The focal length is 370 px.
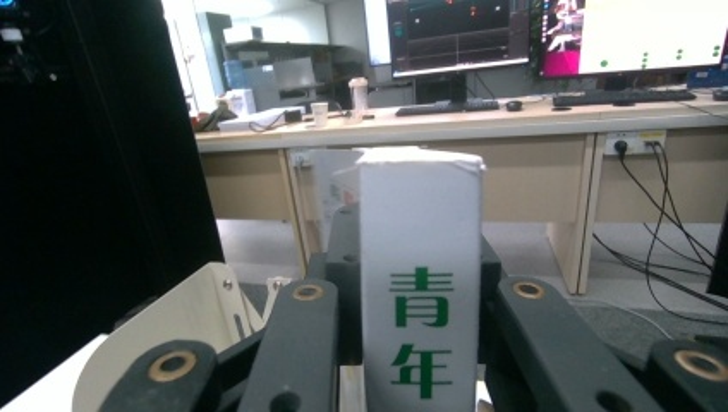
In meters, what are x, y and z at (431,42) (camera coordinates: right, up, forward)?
(0.303, 0.737, 1.662)

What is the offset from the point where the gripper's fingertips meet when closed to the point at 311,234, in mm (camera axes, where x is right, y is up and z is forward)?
(-254, -122, 1642)

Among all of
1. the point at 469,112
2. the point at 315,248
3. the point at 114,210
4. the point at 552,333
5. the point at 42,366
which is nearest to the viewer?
the point at 552,333

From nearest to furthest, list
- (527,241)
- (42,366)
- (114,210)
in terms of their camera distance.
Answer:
(42,366), (114,210), (527,241)

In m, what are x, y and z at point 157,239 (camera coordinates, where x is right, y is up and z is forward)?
(-0.781, -0.123, 1.404)

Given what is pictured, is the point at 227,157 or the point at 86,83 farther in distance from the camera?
the point at 227,157

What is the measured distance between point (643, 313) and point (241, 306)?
1.589 meters

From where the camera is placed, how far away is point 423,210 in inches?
2.73

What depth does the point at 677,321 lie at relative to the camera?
1.329 meters

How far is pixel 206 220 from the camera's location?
140.3cm

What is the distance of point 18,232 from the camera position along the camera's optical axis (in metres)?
1.088

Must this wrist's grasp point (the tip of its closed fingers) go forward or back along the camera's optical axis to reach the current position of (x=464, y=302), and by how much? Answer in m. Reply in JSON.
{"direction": "back", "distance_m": 0.040}

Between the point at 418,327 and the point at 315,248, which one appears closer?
the point at 418,327

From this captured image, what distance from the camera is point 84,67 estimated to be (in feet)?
3.821

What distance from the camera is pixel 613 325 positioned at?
4.423 ft

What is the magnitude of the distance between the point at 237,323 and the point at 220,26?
14.780 ft

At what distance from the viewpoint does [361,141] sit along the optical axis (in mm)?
1489

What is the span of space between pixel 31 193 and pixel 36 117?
22.8cm

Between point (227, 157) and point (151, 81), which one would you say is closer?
point (151, 81)

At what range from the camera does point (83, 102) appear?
1221 mm

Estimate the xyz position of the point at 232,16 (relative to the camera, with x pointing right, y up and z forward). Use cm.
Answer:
(-150.6, 219.0, 426.0)

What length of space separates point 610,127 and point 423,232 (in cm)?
145.2

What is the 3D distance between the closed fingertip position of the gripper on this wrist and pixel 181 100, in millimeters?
1359

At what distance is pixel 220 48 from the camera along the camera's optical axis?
13.469 ft

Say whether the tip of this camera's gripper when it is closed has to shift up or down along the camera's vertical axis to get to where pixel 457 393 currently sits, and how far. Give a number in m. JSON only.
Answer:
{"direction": "down", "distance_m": 0.031}

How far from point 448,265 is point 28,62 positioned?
145.6 centimetres

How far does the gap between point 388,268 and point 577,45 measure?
1801 millimetres
